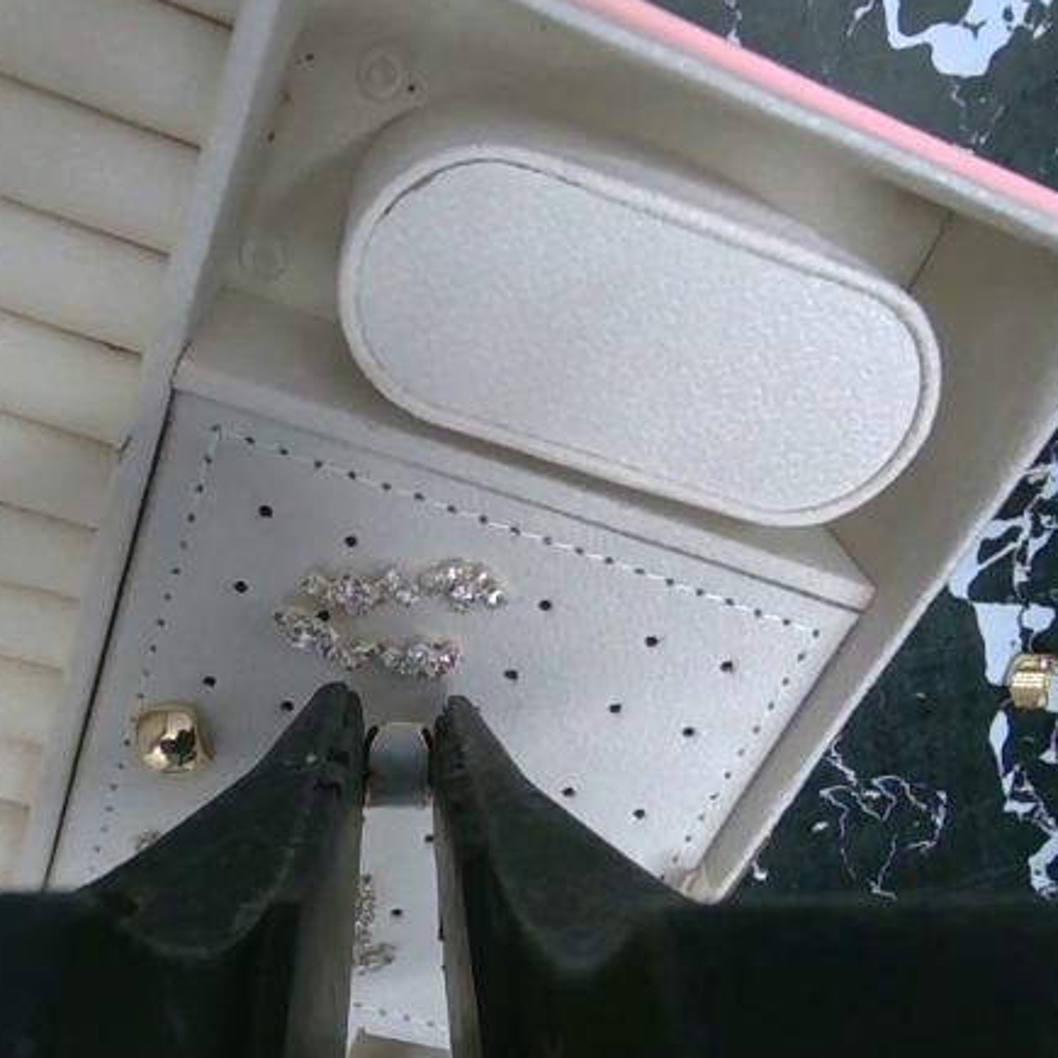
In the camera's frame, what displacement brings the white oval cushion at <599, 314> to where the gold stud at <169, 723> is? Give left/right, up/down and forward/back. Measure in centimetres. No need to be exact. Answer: Left 6 centimeters, down 5 centimeters, forward 4 centimeters.
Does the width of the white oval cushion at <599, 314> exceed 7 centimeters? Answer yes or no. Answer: No.
